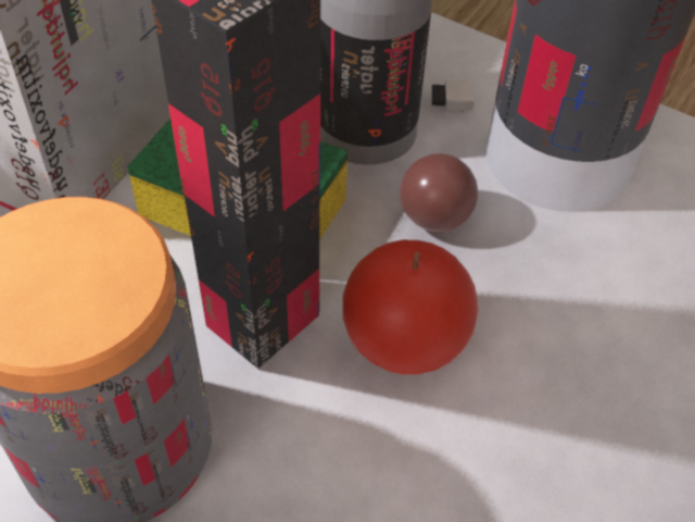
Order the jar at 98,363 and the plug at 454,96 by distance to the camera: which is closest? Answer: the jar
What is the true 3D distance from the plug at 454,96 to the surface at 677,424? A rough figure will do. Answer: about 24 cm
I want to know how far the ball at 439,193 is from the camera. A rough figure will do. Answer: about 47 cm
At what distance from the camera does the surface at 328,175 appear? A rough figure will do. Answer: about 47 cm
Distance of the surface at 624,173 from the lens? A rough figure will do. Answer: about 51 cm
